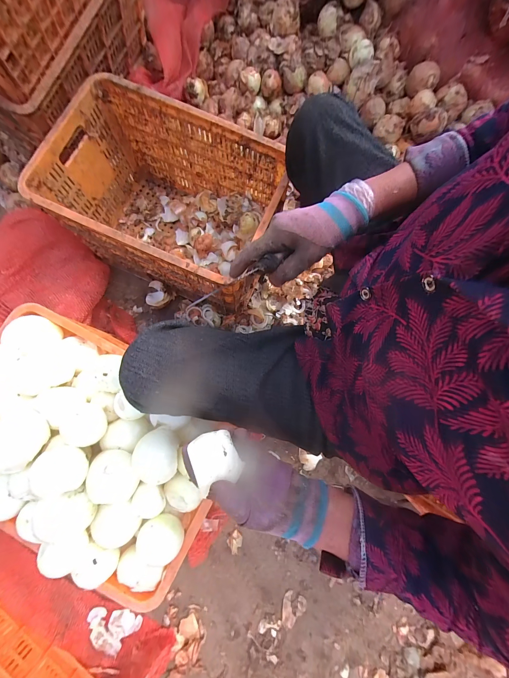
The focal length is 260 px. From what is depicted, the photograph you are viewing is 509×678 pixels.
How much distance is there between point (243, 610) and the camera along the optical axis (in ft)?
2.19

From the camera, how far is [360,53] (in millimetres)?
698

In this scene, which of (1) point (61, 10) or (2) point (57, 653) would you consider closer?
(1) point (61, 10)

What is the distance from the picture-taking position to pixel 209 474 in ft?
0.83

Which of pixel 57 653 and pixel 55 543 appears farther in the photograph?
pixel 57 653

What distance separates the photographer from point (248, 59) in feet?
2.39

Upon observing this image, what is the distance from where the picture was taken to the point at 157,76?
763 mm

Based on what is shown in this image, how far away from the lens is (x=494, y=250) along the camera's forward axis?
0.17 m

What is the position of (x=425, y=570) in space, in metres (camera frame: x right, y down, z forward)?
(0.167, 0.225, 0.255)

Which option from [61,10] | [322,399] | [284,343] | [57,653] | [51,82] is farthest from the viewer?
[57,653]

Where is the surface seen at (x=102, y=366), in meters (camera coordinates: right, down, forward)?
(-0.253, 0.045, 0.437)

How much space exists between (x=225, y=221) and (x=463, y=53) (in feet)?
2.56

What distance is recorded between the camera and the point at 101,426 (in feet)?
1.41

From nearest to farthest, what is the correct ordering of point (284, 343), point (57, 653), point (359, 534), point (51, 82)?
1. point (359, 534)
2. point (284, 343)
3. point (51, 82)
4. point (57, 653)

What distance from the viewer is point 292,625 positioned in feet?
2.12

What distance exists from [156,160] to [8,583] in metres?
1.20

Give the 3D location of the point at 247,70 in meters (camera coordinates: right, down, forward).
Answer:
(-0.020, -0.735, 0.718)

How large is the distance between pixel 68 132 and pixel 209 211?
1.157 feet

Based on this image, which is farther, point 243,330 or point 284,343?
point 243,330

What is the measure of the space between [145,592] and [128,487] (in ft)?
0.61

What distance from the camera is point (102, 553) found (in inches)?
16.11

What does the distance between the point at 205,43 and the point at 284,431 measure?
1.05m

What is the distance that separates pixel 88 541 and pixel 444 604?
1.526 feet
